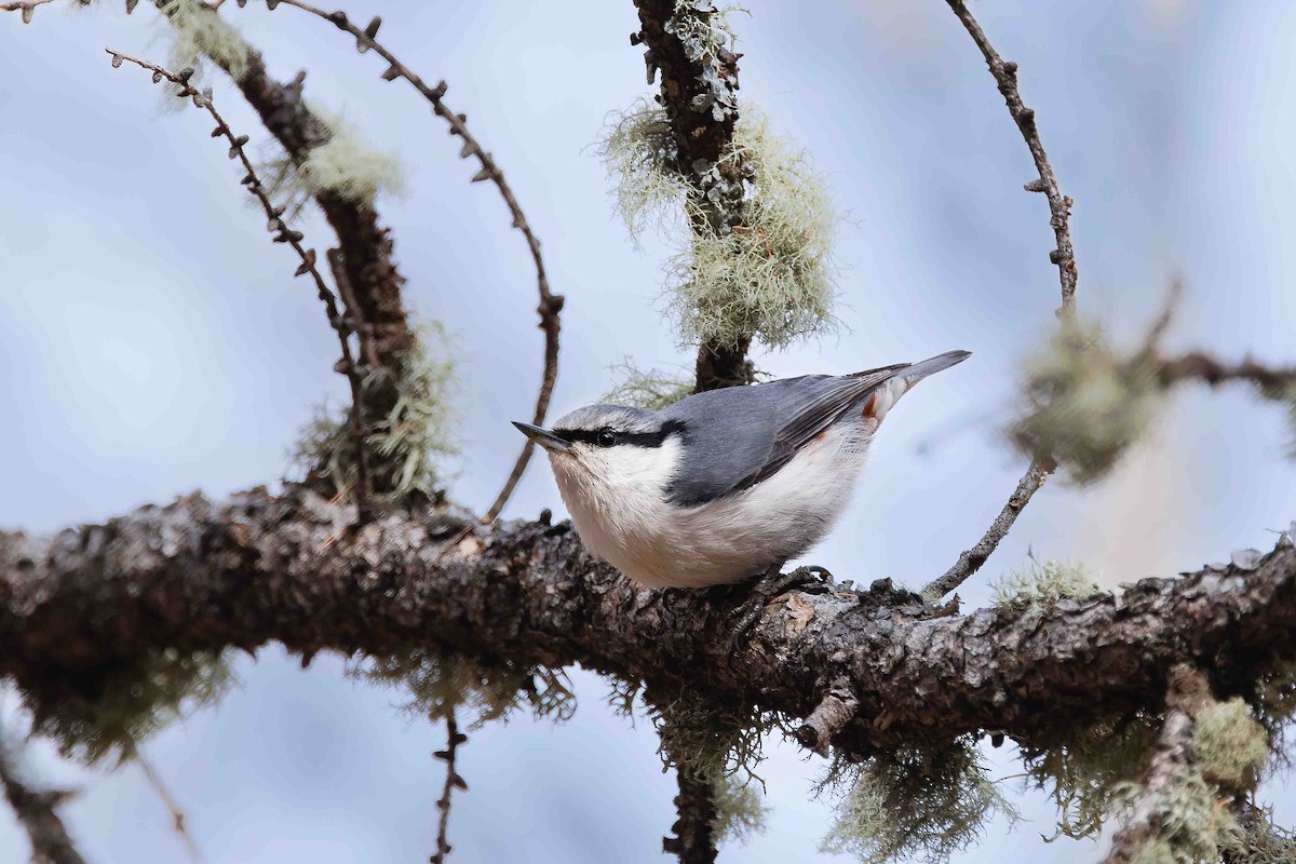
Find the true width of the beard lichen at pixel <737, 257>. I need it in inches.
I'd estimate 2.2 inches.
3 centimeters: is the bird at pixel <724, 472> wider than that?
Yes.
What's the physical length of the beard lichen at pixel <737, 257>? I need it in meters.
It measures roughly 0.086 meters.
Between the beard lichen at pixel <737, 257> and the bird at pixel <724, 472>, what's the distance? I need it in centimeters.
They're about 6.8 centimeters apart.
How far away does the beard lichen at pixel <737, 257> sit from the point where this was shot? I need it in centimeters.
The depth is 46.9 centimeters.
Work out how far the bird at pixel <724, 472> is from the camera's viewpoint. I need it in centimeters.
Maybe 43.9 centimeters.
